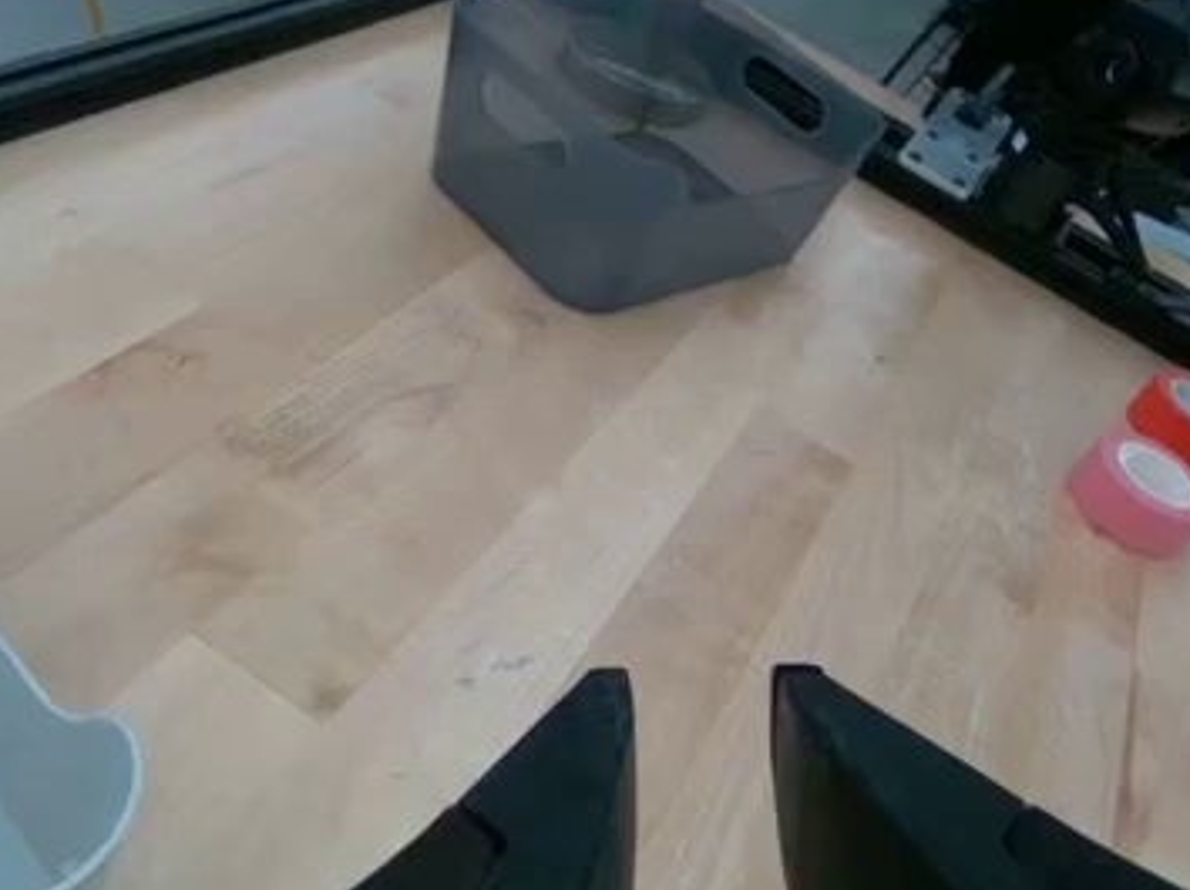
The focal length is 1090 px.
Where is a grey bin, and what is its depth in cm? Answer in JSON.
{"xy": [667, 206], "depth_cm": 44.1}
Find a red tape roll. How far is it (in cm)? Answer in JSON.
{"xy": [1181, 414], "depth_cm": 56.1}
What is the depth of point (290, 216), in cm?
45.2
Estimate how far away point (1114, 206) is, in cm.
68.6
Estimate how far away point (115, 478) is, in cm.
33.2
